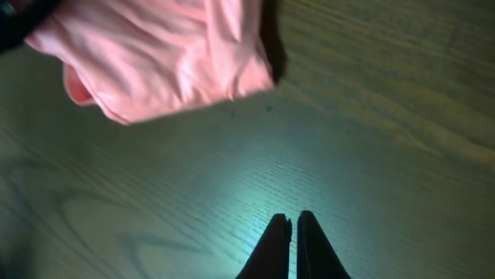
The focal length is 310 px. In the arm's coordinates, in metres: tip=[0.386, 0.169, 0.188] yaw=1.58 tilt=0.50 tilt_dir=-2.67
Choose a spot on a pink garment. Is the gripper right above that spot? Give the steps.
Pink garment: pixel (153, 32)
Where the gripper would land: (344, 164)
Gap right in the picture: about -0.163 m
Gap up in the picture: about 0.117 m
Picture right, in the arm's axes = (cos(yaw), sin(yaw)) = (cos(1.58), sin(1.58)) = (-0.009, 1.000)
Picture up, in the arm's axes = (-sin(yaw), cos(yaw)) = (-1.000, -0.009)
Move = gap right * picture right + gap up * picture up = -0.163 * (-0.009, 1.000) + 0.117 * (-1.000, -0.009) = (-0.116, -0.164) m
Target = tip + move = (0.386, 0.169) + (-0.116, -0.164) = (0.270, 0.005) m
Length of the move = sqrt((-0.116)^2 + (-0.164)^2) = 0.201 m
Lined up (within 0.02 m)? 0.201 >= 0.02, so no
